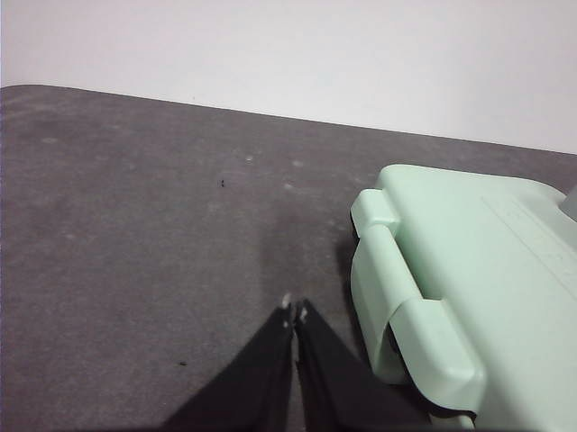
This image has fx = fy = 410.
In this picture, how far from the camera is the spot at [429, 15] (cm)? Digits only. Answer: 63.9
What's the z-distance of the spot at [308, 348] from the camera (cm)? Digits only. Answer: 9.2
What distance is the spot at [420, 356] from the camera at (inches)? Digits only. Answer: 7.5
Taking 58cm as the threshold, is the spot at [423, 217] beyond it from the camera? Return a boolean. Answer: False
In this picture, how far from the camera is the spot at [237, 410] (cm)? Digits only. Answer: 7.0
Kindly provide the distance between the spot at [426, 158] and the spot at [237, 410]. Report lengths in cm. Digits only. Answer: 61.2
